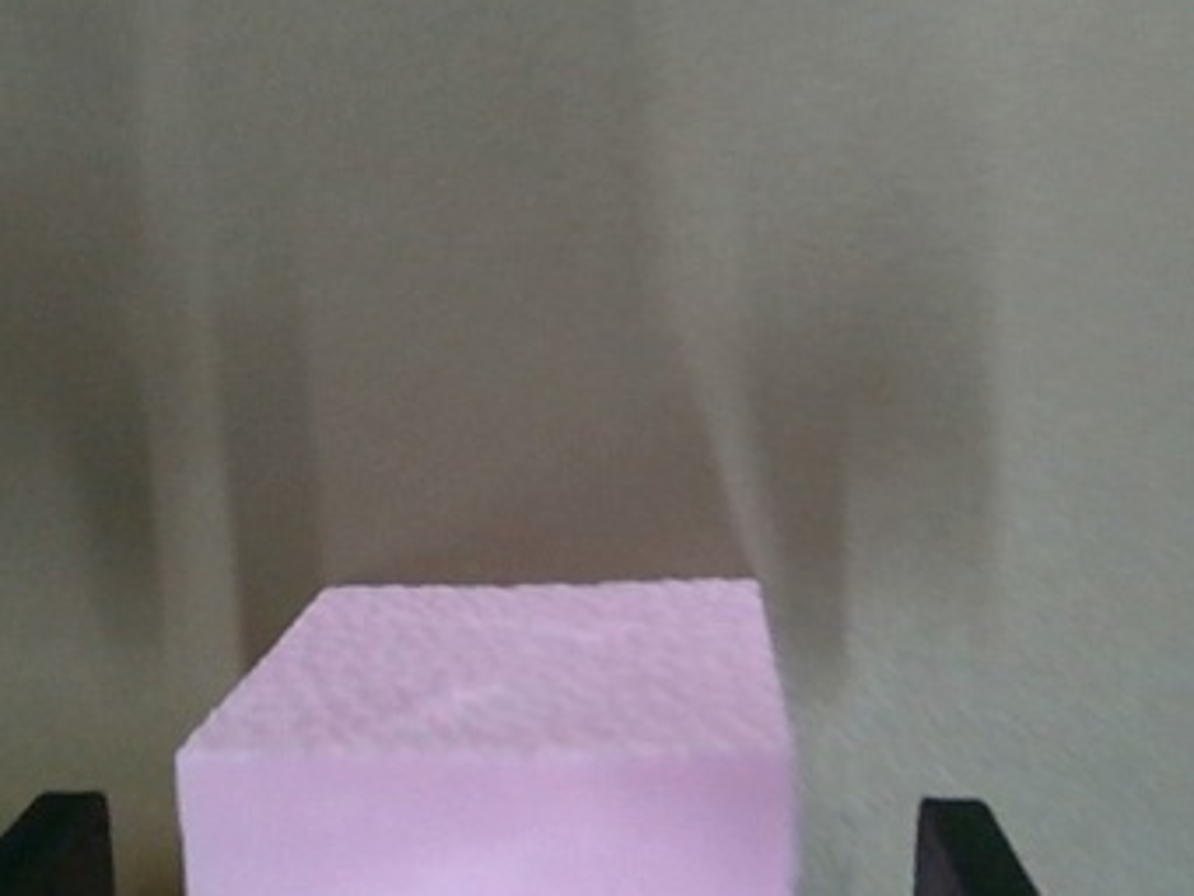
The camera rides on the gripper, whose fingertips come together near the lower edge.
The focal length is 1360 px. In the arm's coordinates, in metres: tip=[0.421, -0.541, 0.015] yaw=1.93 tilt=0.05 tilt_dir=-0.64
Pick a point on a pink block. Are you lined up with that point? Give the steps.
Pink block: at (491, 883)
Going straight down, the gripper lands at: (514, 874)
Offset right in the image: about 0.002 m
Offset up in the image: about 0.014 m
Image right, in the arm's axes = (cos(yaw), sin(yaw)) = (cos(1.93), sin(1.93)) = (-0.352, 0.936)
Image up, in the arm's axes = (-sin(yaw), cos(yaw)) = (-0.936, -0.352)
Move = offset right * image right + offset up * image up = 0.002 * (-0.352, 0.936) + 0.014 * (-0.936, -0.352) = (-0.014, -0.003) m
New position = tip + move = (0.421, -0.541) + (-0.014, -0.003) = (0.407, -0.544) m
Length of the move = sqrt((-0.014)^2 + (-0.003)^2) = 0.014 m
Lined up (within 0.02 m)? 0.014 < 0.02, so yes
